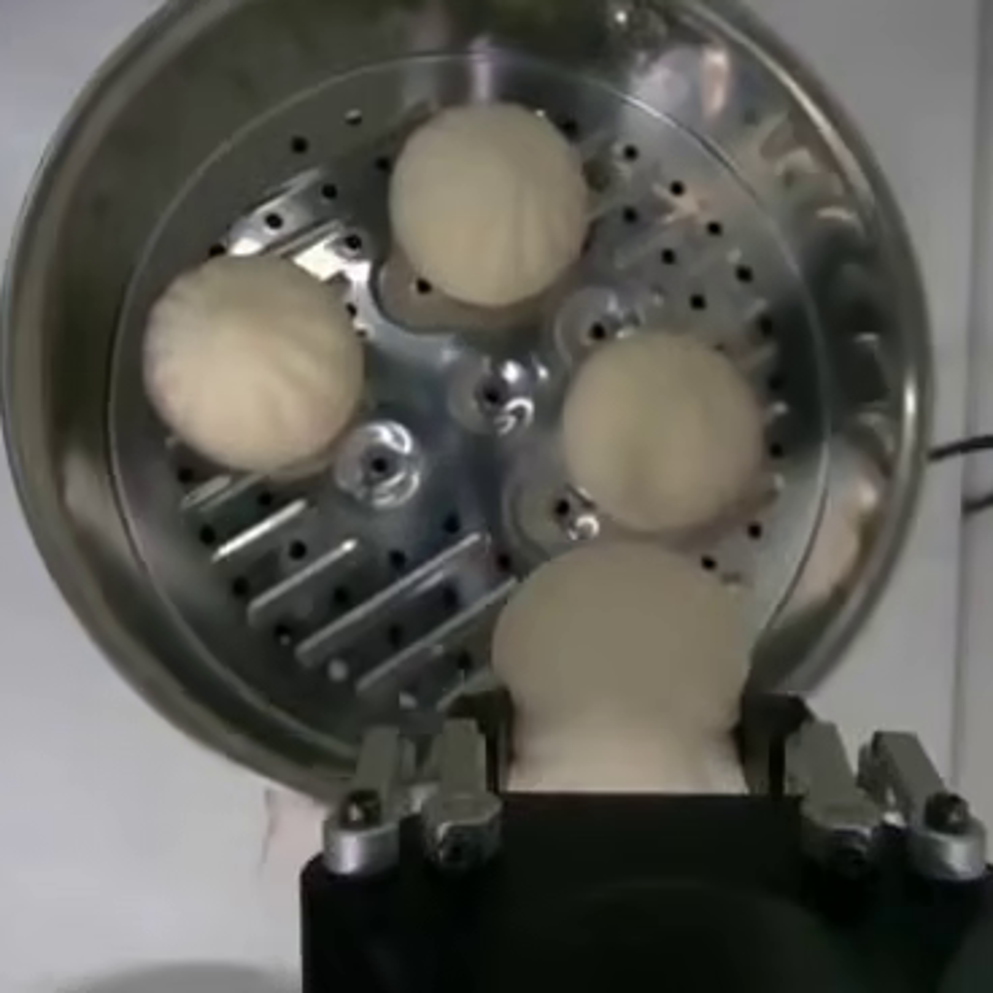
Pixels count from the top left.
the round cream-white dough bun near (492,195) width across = 7.3 cm
